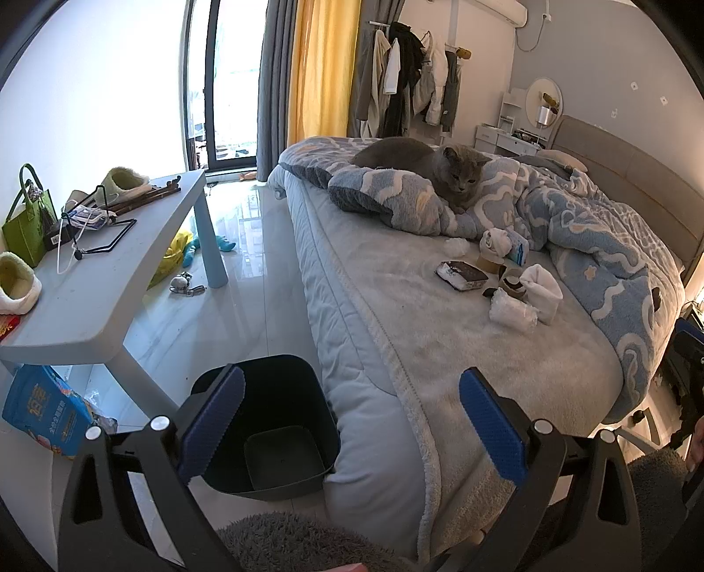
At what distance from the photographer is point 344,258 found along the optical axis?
434 millimetres

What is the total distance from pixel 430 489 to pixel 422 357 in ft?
0.453

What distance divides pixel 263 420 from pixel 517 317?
558 millimetres

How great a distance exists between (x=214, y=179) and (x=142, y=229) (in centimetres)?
187.7

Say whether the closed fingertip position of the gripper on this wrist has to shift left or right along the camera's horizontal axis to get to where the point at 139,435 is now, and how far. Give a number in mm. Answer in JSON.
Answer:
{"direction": "left", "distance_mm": 62}

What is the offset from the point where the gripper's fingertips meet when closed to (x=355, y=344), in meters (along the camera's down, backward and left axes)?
(0.034, -0.216, -0.007)

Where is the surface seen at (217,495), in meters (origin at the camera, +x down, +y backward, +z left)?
(0.474, -0.439, 0.309)

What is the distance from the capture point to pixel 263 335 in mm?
833

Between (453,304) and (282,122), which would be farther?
(282,122)

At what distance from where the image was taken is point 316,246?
0.554m

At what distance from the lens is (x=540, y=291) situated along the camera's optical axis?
0.309 meters

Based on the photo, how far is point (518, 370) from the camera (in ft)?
0.837

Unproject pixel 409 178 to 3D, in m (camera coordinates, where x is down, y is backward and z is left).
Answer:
(-0.201, -0.445, -0.105)

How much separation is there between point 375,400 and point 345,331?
0.123m

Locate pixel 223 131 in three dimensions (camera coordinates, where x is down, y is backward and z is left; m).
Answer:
(-1.392, -1.859, 1.100)

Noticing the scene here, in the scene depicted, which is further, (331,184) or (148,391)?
(331,184)

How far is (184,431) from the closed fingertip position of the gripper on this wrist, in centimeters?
8.5

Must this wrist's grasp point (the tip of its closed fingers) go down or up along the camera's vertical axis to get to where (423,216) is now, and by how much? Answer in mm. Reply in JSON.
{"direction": "up", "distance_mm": 171}

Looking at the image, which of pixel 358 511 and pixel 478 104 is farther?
pixel 478 104

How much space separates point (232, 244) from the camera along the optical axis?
117.5 centimetres

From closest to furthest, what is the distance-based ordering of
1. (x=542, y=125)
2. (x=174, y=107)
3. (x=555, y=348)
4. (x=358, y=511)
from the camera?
(x=358, y=511) → (x=555, y=348) → (x=174, y=107) → (x=542, y=125)

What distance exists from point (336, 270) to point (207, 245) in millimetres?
687

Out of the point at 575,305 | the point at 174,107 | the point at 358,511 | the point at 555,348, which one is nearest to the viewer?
the point at 358,511

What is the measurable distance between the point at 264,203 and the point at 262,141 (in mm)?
555

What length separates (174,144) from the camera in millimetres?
1548

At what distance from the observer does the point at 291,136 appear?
1.726 m

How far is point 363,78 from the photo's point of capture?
141.0 cm
